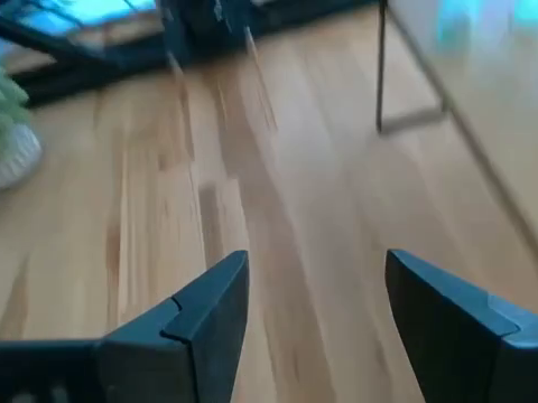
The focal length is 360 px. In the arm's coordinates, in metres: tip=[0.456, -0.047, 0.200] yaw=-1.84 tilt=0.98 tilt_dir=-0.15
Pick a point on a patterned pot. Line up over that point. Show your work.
Patterned pot: at (8, 168)
Going straight down, the gripper lands at: (350, 377)
Offset right in the picture: about -0.360 m
Offset up in the picture: about 0.216 m
Picture right, in the arm's axes = (cos(yaw), sin(yaw)) = (cos(-1.84), sin(-1.84)) = (-0.266, -0.964)
Picture up, in the arm's axes = (-sin(yaw), cos(yaw)) = (0.964, -0.266)
Move = offset right * picture right + offset up * picture up = -0.360 * (-0.266, -0.964) + 0.216 * (0.964, -0.266) = (0.304, 0.290) m
New position = tip + move = (0.456, -0.047) + (0.304, 0.290) = (0.760, 0.243) m
Distance to move = sqrt(0.304^2 + 0.290^2) = 0.420 m
Lined up already (within 0.02 m)? 0.420 >= 0.02, so no
